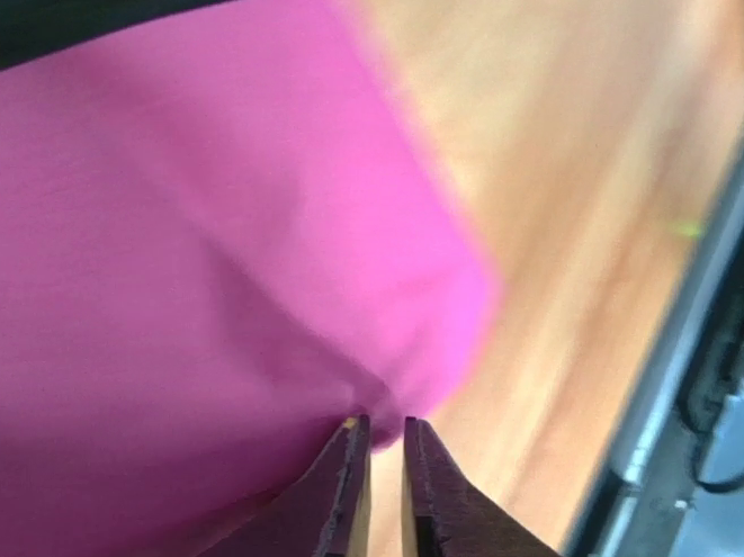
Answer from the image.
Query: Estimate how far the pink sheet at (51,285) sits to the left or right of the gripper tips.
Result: Left by 4.5 cm.
